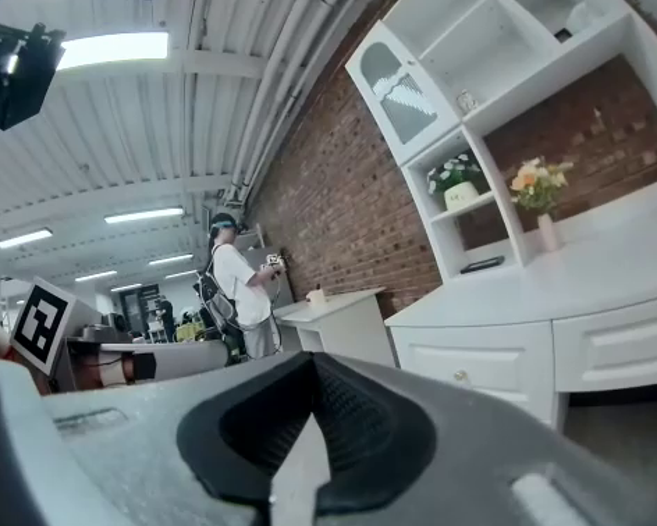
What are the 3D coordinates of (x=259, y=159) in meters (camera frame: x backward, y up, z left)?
(-2.298, 1.269, 0.839)

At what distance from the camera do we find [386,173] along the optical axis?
1212mm

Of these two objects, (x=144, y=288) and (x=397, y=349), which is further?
(x=144, y=288)

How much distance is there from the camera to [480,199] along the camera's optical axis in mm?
585

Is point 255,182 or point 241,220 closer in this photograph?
point 255,182

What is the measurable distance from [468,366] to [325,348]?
31.71 inches

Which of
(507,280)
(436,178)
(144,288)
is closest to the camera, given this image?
(507,280)

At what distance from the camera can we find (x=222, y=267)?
1.226 m

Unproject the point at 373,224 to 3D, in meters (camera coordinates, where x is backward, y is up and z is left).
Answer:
(-1.400, 0.258, -0.311)

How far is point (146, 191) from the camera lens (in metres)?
2.259

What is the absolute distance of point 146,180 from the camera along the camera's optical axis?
2.239m

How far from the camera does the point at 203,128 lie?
6.214 ft

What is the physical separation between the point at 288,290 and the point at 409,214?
1829 millimetres

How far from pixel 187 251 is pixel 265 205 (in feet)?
6.898

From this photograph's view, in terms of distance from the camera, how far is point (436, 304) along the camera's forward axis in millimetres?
577

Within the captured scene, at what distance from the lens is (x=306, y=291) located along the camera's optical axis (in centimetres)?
237.2

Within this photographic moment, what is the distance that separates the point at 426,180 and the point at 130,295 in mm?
5290

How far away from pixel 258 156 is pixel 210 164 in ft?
3.022

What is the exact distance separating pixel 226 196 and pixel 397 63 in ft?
10.255

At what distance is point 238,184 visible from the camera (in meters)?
2.743

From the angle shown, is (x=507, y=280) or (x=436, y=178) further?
(x=436, y=178)

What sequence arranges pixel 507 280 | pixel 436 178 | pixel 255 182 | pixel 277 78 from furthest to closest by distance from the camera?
1. pixel 255 182
2. pixel 277 78
3. pixel 436 178
4. pixel 507 280

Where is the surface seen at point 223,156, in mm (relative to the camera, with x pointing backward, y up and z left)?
(-2490, 1476, 1459)
